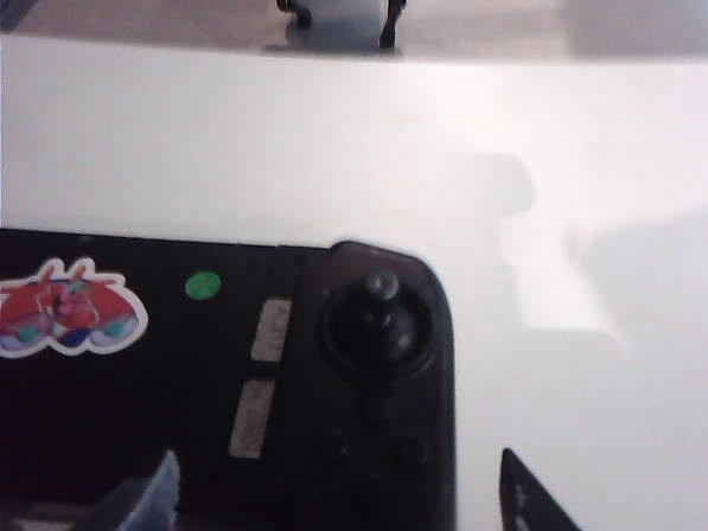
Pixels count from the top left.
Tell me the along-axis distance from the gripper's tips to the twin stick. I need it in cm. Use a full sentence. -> The remaining forward travel before the fingers are even with the twin stick is 6 cm.
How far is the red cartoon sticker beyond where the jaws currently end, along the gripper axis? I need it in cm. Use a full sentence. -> The forward distance from the fingertips along the gripper's axis to the red cartoon sticker is 6 cm.
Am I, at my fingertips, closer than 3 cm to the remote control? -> no
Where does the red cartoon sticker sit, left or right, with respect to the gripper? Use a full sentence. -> The lateral correction needed for the red cartoon sticker is to the left.
